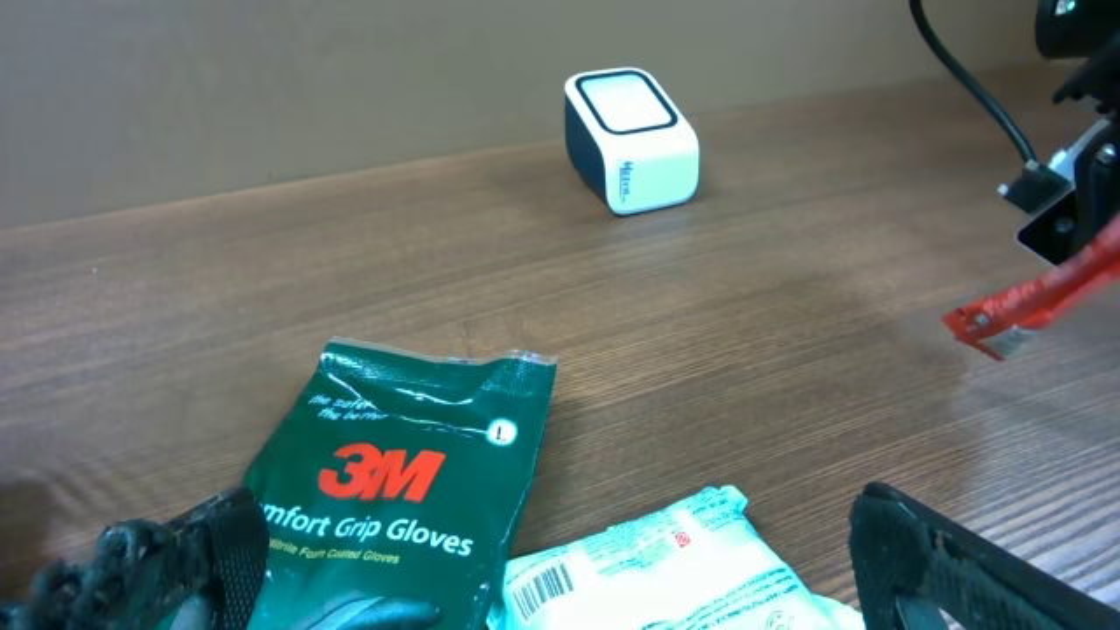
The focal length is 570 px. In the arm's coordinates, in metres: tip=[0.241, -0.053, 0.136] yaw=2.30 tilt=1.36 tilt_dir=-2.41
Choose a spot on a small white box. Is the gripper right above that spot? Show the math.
Small white box: at (632, 140)
Where the gripper would land: below the image
Error right in the image ~ 0.056 m
Error up in the image ~ 0.397 m
Image right, in the arm's axes = (cos(yaw), sin(yaw)) = (cos(2.30), sin(2.30)) = (-0.666, 0.746)
Image up, in the arm's axes = (-sin(yaw), cos(yaw)) = (-0.746, -0.666)
Move = error right * image right + error up * image up = 0.056 * (-0.666, 0.746) + 0.397 * (-0.746, -0.666) = (-0.333, -0.223) m
Goal = tip + move = (0.241, -0.053) + (-0.333, -0.223) = (-0.092, -0.276) m
Length of the move = sqrt((-0.333)**2 + (-0.223)**2) = 0.401 m
Lined up (within 0.02 m)? 0.401 >= 0.02, so no
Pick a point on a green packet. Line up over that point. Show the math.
Green packet: at (391, 473)
Where the gripper would land: below the image
Error right in the image ~ -0.080 m
Error up in the image ~ 0.107 m
Image right, in the arm's axes = (cos(yaw), sin(yaw)) = (cos(2.30), sin(2.30)) = (-0.666, 0.746)
Image up, in the arm's axes = (-sin(yaw), cos(yaw)) = (-0.746, -0.666)
Move = error right * image right + error up * image up = -0.080 * (-0.666, 0.746) + 0.107 * (-0.746, -0.666) = (-0.027, -0.131) m
Goal = tip + move = (0.241, -0.053) + (-0.027, -0.131) = (0.214, -0.184) m
Length of the move = sqrt((-0.027)**2 + (-0.131)**2) = 0.134 m
Lined up before moving (within 0.02 m)? 0.134 >= 0.02, so no
